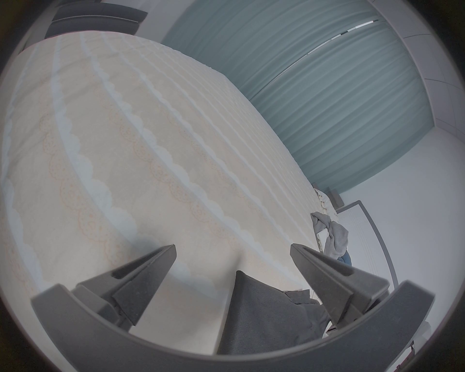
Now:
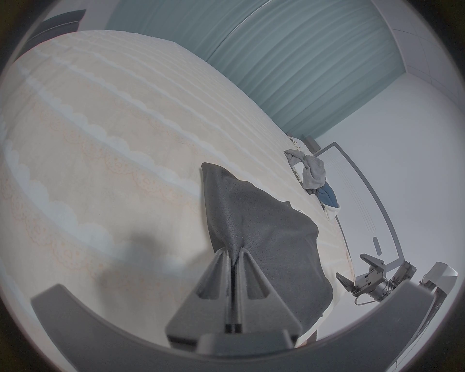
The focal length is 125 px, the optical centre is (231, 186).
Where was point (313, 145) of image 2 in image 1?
[337, 200]
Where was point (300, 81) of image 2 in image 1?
[336, 134]
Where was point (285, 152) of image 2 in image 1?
[311, 214]
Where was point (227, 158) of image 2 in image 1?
[263, 247]
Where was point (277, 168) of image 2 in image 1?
[304, 241]
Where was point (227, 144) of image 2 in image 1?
[266, 225]
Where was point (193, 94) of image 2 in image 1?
[240, 152]
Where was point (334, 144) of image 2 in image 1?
[358, 203]
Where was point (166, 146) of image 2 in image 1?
[207, 246]
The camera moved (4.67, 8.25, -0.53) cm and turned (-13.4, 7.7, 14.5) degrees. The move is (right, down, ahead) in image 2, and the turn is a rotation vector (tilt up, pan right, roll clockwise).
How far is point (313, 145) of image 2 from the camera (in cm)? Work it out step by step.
Same point in image 1: (337, 200)
Lens distortion: too large to triangulate
Estimated depth ≈ 147.0 cm
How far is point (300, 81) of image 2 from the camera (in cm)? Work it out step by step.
Same point in image 1: (336, 134)
Lens distortion: too large to triangulate
Estimated depth ≈ 102.9 cm
